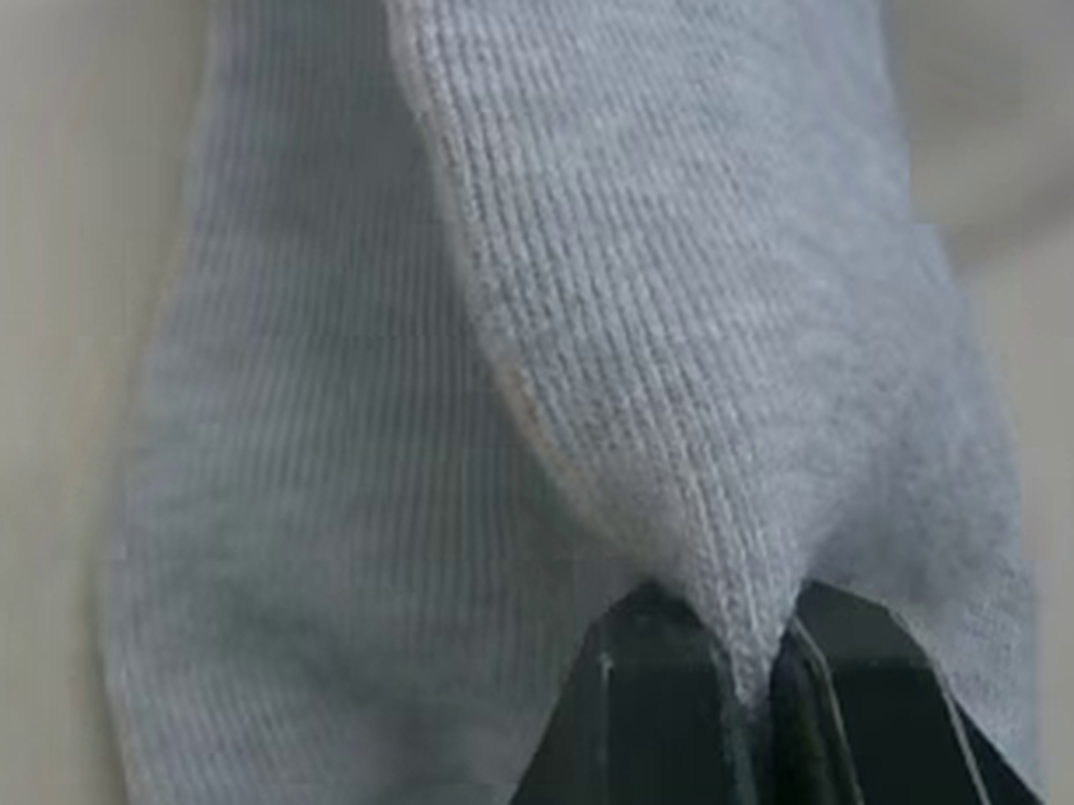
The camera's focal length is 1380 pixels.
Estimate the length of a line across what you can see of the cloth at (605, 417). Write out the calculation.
Real size ≈ 7.7 cm
Edges: (117, 515), (974, 343)
Apparent size = sqrt((974 - 117)^2 + (515 - 343)^2) = 874 px
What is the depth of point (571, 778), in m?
0.07
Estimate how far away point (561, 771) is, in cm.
7.0
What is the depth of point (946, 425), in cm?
11.2
